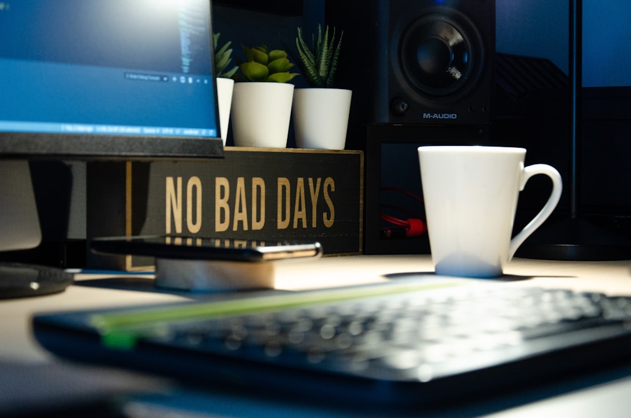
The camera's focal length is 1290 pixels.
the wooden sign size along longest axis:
240 millimeters
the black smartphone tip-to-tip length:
168 millimeters
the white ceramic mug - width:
106 millimeters
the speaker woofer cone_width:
81 millimeters
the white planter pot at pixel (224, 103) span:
58 millimeters
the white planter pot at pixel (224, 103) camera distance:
1141 millimeters
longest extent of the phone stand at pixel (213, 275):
86 millimeters
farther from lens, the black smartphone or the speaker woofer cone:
The speaker woofer cone
